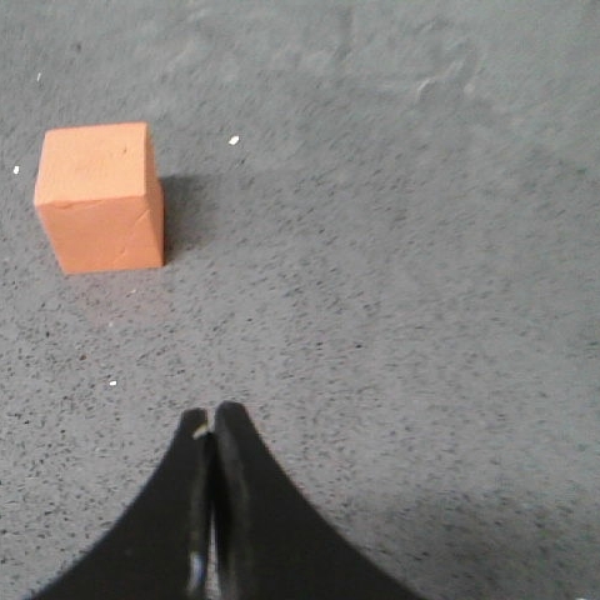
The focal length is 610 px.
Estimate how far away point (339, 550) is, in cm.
6.9
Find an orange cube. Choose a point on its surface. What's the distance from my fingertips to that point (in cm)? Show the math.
Where the fingertips would meet: at (226, 454), depth ≈ 11.7 cm
Orange cube: at (96, 190), depth ≈ 32.5 cm
Forward = object depth - fingertip depth = 32.5 - 11.7 = 20.8 cm
Right of the fingertips ≈ -6.3 cm
Down from the fingertips ≈ -8.2 cm
Straight-line distance = √(forward² + right² + down²) = √(20.8² + (-6.3)² + (-8.2)²) = 23.2 cm
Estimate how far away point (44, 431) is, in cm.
31.1
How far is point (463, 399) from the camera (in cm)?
30.6
